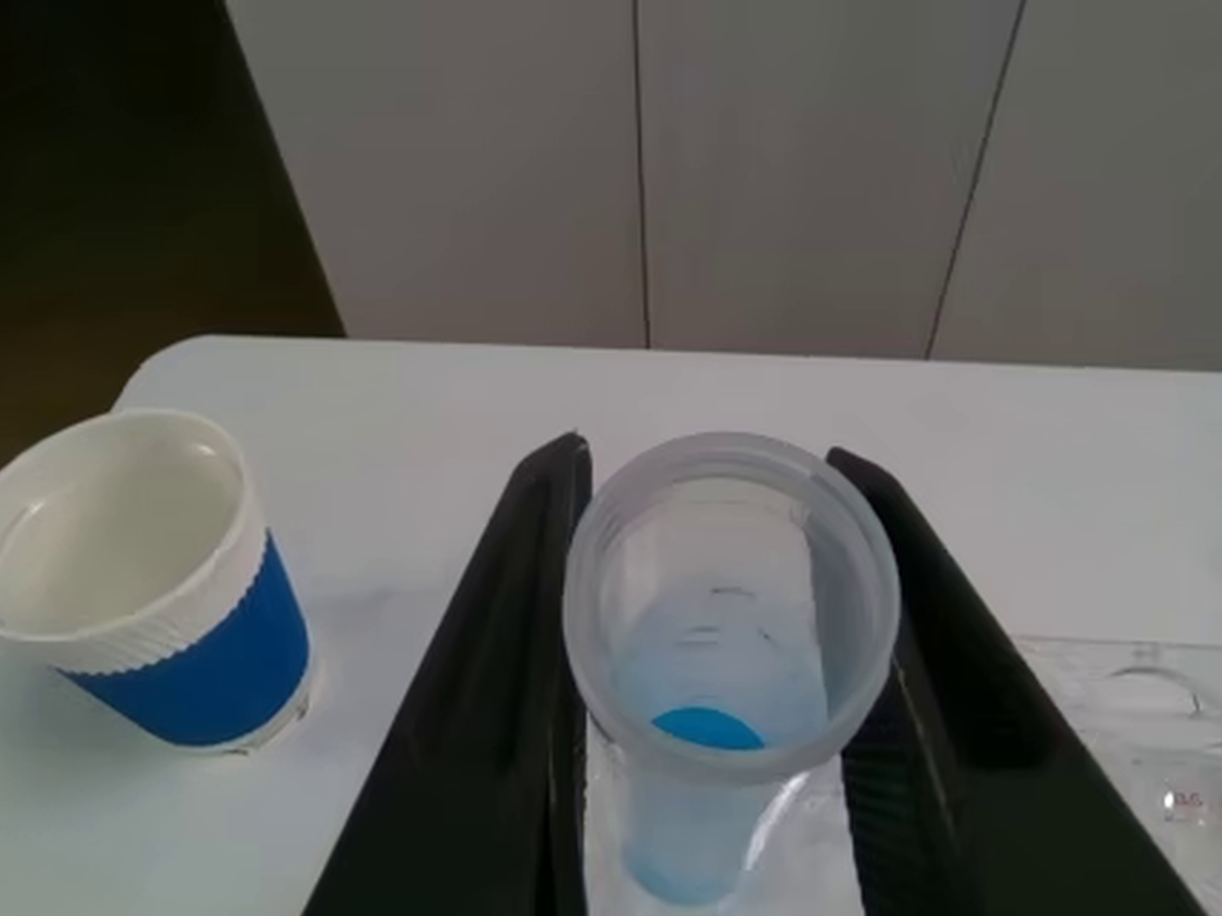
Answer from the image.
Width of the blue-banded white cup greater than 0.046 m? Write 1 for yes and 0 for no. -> 1
